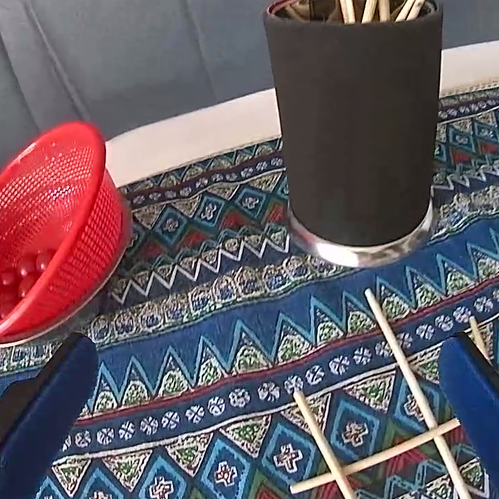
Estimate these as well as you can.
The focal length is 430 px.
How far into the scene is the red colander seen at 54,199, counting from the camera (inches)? ~13.5 inches
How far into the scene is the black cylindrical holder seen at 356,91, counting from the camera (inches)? ~8.3 inches
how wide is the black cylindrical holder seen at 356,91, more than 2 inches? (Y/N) Y
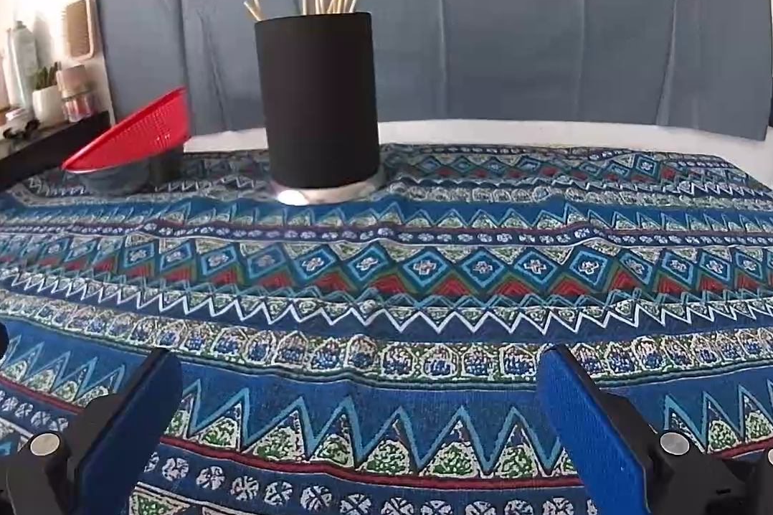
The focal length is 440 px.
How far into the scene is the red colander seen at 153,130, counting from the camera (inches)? ~17.0 inches
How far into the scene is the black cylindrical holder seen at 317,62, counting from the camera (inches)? ~13.6 inches
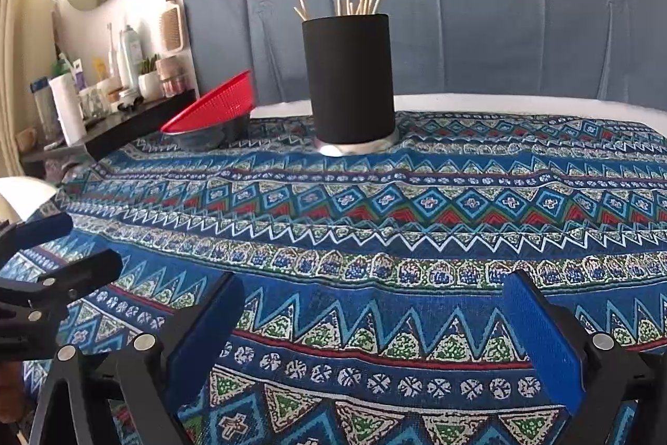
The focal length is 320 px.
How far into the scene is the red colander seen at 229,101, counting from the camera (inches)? ~16.9 inches
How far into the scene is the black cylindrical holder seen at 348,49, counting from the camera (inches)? ~13.2 inches
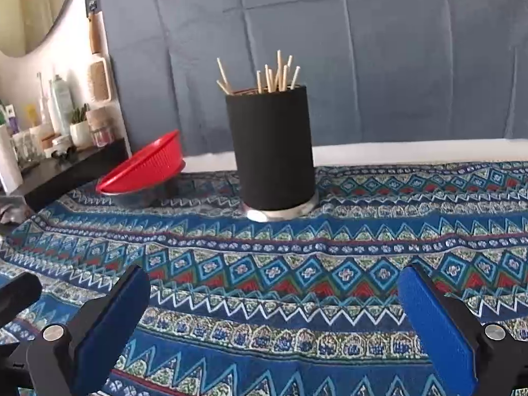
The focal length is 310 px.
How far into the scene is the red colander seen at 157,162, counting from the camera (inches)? ~18.2 inches
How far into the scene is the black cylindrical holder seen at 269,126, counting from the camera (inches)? ~14.4 inches
